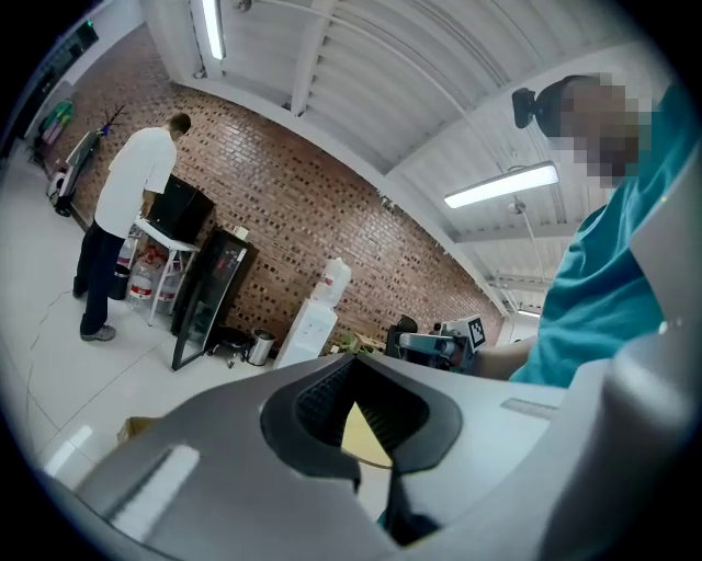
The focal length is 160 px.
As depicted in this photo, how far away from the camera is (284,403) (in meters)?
0.056

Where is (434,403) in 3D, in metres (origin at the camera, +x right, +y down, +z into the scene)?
(0.031, 0.048, 0.052)

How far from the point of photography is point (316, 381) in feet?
0.247

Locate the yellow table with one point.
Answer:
(362, 434)

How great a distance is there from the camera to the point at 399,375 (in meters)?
0.080

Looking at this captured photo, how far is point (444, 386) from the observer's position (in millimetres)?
63

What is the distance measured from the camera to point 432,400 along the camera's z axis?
0.054 metres

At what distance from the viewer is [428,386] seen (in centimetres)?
6.5

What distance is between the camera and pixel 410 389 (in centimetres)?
6.6

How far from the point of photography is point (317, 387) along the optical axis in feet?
0.245
